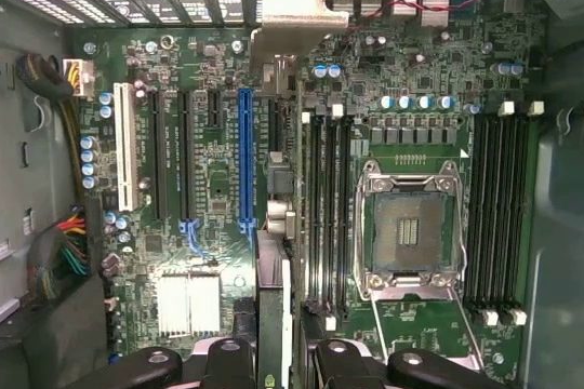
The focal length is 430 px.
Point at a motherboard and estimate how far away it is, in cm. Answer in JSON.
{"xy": [385, 166], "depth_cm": 29.9}
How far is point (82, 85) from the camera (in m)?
0.271
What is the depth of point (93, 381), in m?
0.090
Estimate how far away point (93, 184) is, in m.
0.293
